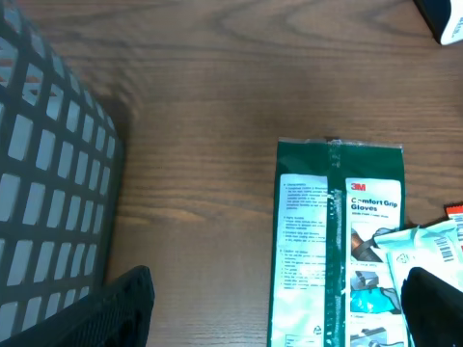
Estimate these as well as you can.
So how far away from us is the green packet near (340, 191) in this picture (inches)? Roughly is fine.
13
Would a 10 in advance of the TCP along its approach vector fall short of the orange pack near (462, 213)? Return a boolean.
False
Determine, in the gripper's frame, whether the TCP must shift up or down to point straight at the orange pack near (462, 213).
down
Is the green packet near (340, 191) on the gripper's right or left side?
right
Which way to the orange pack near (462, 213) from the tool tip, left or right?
right
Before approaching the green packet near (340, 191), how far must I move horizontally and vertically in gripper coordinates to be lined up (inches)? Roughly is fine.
right: 3; down: 4
